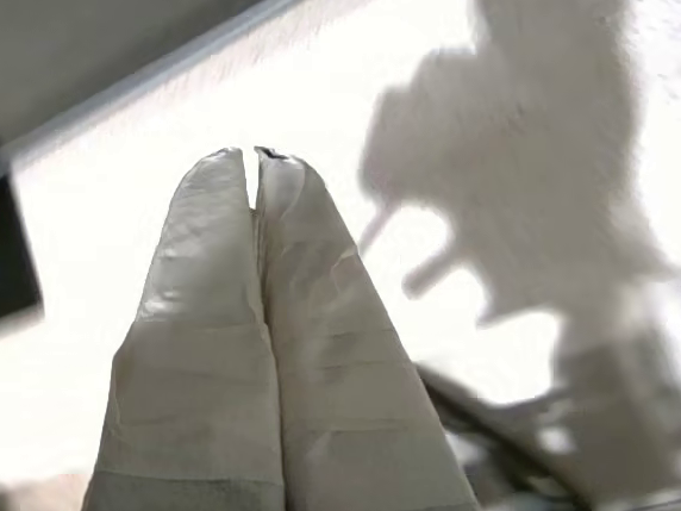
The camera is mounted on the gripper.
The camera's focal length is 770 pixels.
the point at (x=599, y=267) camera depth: 43.4 centimetres
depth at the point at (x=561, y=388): 43.8 centimetres
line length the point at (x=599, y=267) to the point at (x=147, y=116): 28.3 centimetres
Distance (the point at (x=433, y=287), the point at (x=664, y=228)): 11.7 centimetres
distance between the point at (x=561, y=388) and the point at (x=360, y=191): 15.0 centimetres
